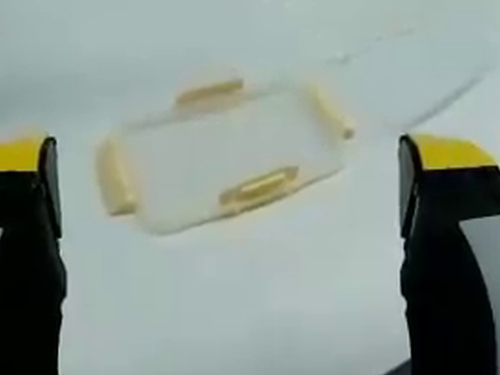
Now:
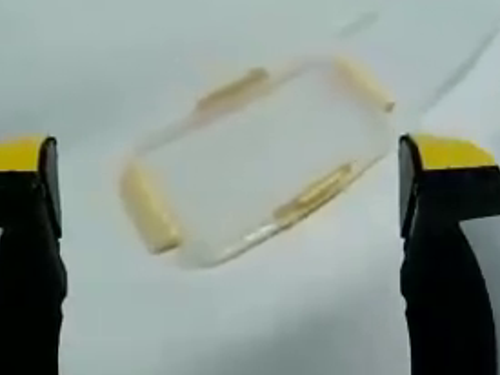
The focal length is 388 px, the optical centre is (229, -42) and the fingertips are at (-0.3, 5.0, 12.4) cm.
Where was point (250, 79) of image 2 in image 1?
[227, 86]
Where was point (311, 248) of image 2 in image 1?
[253, 236]
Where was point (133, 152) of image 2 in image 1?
[115, 132]
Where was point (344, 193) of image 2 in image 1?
[289, 198]
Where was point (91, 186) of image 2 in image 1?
[73, 153]
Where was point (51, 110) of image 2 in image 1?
[55, 91]
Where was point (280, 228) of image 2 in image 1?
[225, 214]
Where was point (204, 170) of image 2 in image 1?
[171, 155]
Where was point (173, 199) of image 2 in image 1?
[138, 174]
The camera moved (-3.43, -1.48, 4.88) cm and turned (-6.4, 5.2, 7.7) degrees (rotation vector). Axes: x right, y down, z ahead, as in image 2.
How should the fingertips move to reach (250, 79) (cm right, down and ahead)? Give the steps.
Same point in image 1: (227, 86)
Lens distortion: small
With the camera's turn undone = (227, 86) rotated by (6.4, -5.2, -7.7) degrees = (206, 41)
Shift in x = 206 - 250 = -44 px
Pixels from centre = 206 - 229 = -23 px
Depth = (focal length · move right - pixels from centre · move ahead) / shift = (388 · (-3.43) - (-23) · 4.88) / (-44) = (-1330.84 - (-112.24)) / (-44) = -1218.6 / (-44) = 27.7 cm
Right of the camera ≈ 1.5 cm
Down from the camera ≈ 8.9 cm
From the fingertips = (right, down, depth) - fingertips = (1.5, 8.9, 27.7) - (-0.3, 5.0, 12.4) = (1.8, 3.9, 15.3) cm
Is that point where the fingertips would close? no
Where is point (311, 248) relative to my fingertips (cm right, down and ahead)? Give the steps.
Same point in image 1: (253, 236)
Lens distortion: too large to triangulate
Estimated depth ≈ 18.6 cm
Right of the camera ≈ 5.1 cm
Down from the camera ≈ 17.9 cm
From the fingertips = (right, down, depth) - fingertips = (5.1, 17.9, 18.6) - (-0.3, 5.0, 12.4) = (5.4, 12.9, 6.2) cm
Is that point where the fingertips would close? no
